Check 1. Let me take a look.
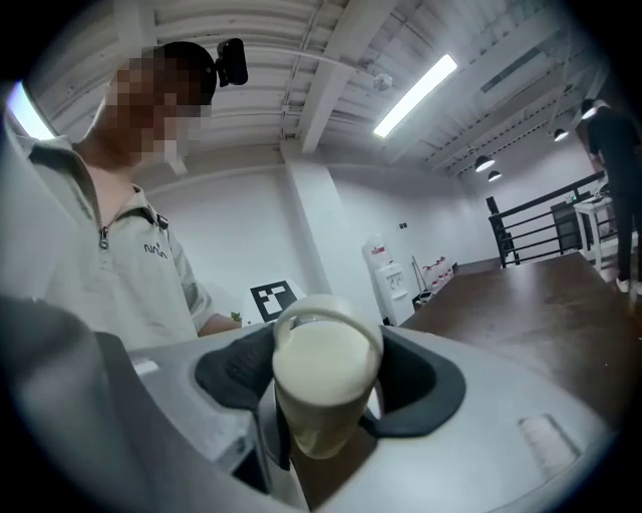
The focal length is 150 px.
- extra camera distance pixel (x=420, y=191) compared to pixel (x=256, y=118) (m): 1.52
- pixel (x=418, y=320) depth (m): 0.57
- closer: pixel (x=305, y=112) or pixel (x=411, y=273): pixel (x=305, y=112)
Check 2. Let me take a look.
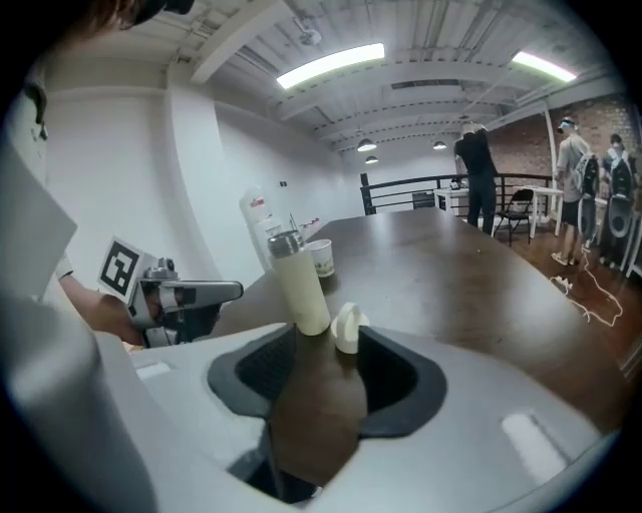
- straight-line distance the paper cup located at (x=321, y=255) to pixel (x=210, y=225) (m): 1.27
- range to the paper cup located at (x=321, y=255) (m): 0.37
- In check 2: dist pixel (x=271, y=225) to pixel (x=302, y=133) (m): 2.61
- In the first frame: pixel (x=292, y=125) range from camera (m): 1.53
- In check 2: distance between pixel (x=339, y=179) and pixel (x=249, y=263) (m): 4.45
